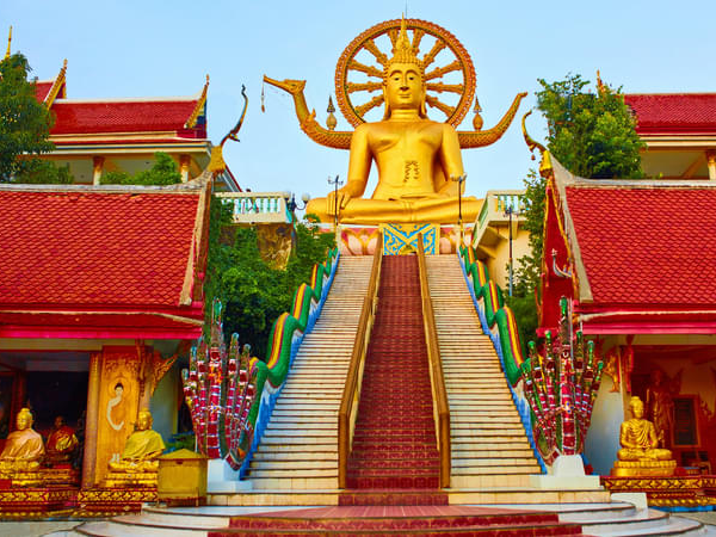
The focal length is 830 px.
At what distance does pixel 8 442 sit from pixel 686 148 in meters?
19.2

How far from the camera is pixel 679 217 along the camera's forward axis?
14.1m

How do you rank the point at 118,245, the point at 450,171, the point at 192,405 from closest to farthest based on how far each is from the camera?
the point at 192,405 < the point at 118,245 < the point at 450,171

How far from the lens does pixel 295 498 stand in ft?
29.8

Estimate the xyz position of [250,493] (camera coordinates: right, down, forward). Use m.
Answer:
(-1.17, 2.44, 9.09)

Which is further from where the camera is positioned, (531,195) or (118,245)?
(531,195)

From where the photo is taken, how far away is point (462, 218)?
22.2m

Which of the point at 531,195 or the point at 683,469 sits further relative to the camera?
the point at 531,195

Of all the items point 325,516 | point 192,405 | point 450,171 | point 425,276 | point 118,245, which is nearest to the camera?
point 325,516

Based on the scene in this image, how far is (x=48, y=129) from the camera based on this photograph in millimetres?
17998

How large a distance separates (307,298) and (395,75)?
502 inches

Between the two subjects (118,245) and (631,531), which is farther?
(118,245)

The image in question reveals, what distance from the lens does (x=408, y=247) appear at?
22134 millimetres

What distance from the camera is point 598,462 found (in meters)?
12.3

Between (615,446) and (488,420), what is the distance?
2.04m

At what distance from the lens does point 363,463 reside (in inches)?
401

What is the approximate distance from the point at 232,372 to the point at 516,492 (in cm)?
353

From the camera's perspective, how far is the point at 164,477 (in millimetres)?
8884

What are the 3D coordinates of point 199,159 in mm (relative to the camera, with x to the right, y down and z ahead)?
(-4840, -3348, 25744)

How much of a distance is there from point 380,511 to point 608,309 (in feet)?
18.1

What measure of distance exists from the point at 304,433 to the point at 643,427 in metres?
4.47

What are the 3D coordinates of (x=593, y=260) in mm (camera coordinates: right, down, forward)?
(3691, -122, 12894)

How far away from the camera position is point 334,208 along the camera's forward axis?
75.8ft
